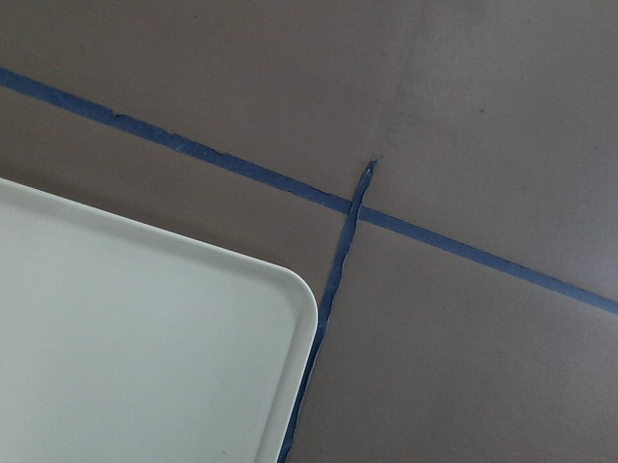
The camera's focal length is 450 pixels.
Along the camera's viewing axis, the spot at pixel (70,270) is 26 centimetres out.
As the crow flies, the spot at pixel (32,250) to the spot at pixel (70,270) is 2 centimetres.
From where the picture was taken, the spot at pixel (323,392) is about 31 centimetres away.
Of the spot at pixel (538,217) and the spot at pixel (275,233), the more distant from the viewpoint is the spot at pixel (538,217).
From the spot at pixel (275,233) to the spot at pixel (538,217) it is 22 centimetres.
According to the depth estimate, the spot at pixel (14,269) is 25 centimetres from the camera.
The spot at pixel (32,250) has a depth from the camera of 25 centimetres.
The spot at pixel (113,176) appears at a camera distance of 27 centimetres.
